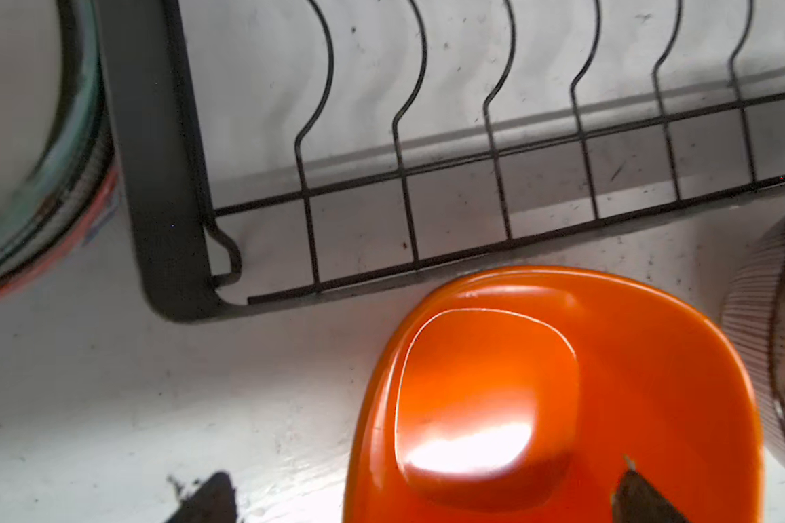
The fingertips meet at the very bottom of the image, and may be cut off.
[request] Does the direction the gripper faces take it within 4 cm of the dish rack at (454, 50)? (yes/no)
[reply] no
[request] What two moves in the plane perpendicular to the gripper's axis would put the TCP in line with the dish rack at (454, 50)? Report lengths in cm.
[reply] right by 1.5 cm, up by 6.6 cm
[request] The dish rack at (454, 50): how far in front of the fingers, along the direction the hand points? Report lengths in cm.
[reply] 13.4 cm
